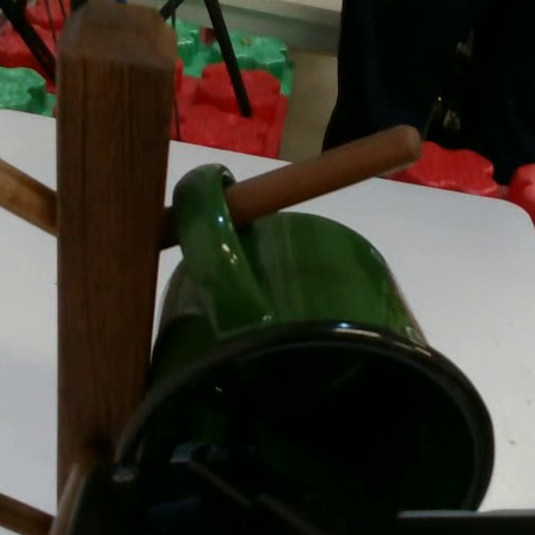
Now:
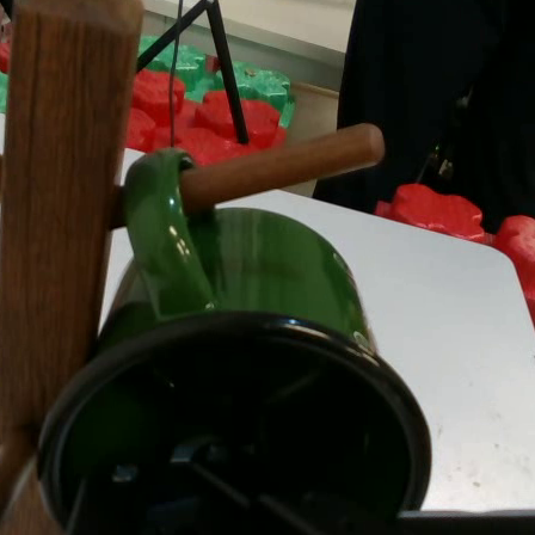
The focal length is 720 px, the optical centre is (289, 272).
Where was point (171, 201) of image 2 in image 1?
[220, 218]
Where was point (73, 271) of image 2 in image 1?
[130, 295]
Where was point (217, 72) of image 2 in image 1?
[214, 44]
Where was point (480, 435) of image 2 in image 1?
[512, 392]
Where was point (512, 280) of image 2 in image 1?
[530, 232]
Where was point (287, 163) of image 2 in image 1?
[330, 174]
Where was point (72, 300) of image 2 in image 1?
[131, 322]
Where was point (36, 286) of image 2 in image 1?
[96, 312]
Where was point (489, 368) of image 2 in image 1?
[514, 324]
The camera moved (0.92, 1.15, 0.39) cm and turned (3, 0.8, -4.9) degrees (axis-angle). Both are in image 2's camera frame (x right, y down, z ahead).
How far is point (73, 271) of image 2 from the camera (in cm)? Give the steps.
In image 1: (130, 295)
Lens distortion: small
Corrected for the turn = (130, 295) rotated by (-3, -0.8, 4.9) degrees = (116, 319)
Disparity in y = 319 − 271 = 48 px
Pixels from centre = 319 − 272 = 47 px
Depth = (focal length × move down − pixels from centre × move ahead) / disparity = (720 × 1.15 − 47 × 0.39) / 48 = (828 − 18.33) / 48 = 809.67 / 48 = 16.9 cm
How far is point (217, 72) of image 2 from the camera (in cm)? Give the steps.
In image 1: (214, 44)
Lens distortion: small
Corrected for the turn = (214, 44) rotated by (-3, -0.8, 4.9) degrees = (223, 79)
Disparity in y = 79 − 72 = 7 px, too small to triangulate
Estimated depth ≈ 124.2 cm
